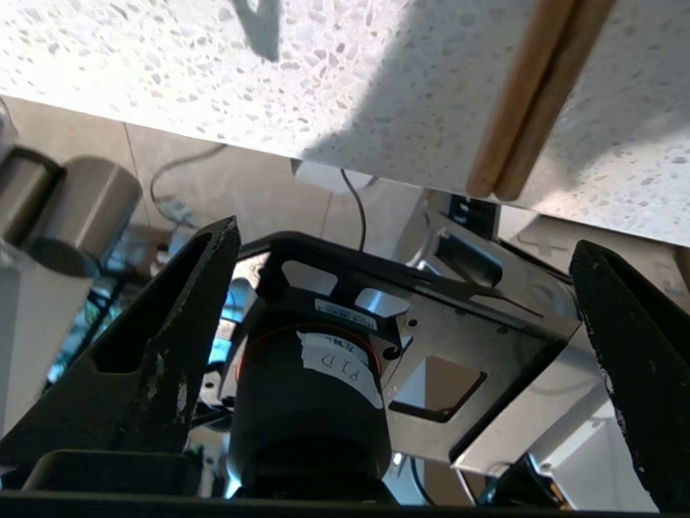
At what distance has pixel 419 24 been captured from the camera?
0.453 feet

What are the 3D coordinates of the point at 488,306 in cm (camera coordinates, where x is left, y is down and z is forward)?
(-8.9, 2.9, 28.4)

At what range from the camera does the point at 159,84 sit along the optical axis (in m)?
0.161

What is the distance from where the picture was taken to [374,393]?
224 millimetres

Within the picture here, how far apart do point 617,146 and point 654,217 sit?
0.157 ft

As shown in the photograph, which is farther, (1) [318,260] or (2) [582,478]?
(2) [582,478]

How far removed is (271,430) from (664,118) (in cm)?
19.3

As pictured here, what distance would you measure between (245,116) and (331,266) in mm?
104

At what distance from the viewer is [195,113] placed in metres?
0.170

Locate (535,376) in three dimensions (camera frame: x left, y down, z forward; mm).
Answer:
(-134, 82, 317)

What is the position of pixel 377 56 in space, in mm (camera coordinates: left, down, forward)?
(-11, -64, 148)

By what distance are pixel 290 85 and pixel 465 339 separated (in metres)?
0.199

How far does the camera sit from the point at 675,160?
16.8cm

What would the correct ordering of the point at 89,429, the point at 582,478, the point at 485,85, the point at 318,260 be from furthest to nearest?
the point at 582,478, the point at 318,260, the point at 485,85, the point at 89,429

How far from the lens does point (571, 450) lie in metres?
0.371

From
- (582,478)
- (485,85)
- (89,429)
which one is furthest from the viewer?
(582,478)

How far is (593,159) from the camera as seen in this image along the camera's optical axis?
0.170m

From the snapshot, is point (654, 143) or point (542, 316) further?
point (542, 316)

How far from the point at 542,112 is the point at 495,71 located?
52 mm

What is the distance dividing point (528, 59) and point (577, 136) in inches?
2.99

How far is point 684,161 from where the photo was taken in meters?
0.169

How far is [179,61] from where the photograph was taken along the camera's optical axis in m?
0.153

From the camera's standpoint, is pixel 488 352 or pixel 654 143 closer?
pixel 654 143
